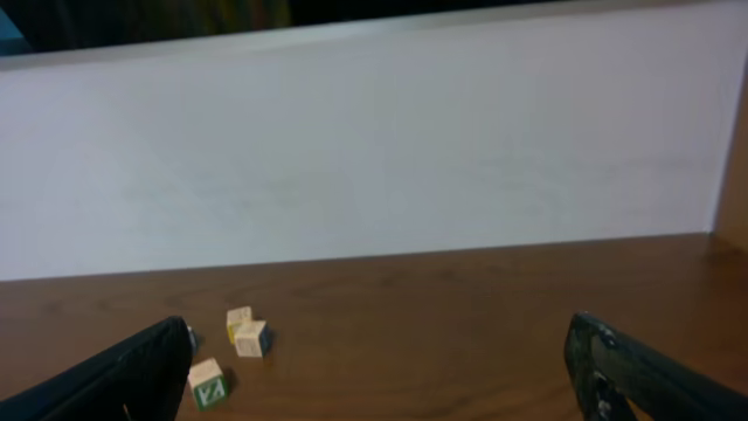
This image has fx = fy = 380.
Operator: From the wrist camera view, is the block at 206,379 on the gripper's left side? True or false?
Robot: True
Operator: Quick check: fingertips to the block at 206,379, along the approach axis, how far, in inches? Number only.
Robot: 7.9
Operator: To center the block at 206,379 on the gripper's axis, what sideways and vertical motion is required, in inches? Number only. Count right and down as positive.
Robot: (-6.5, 9.5)
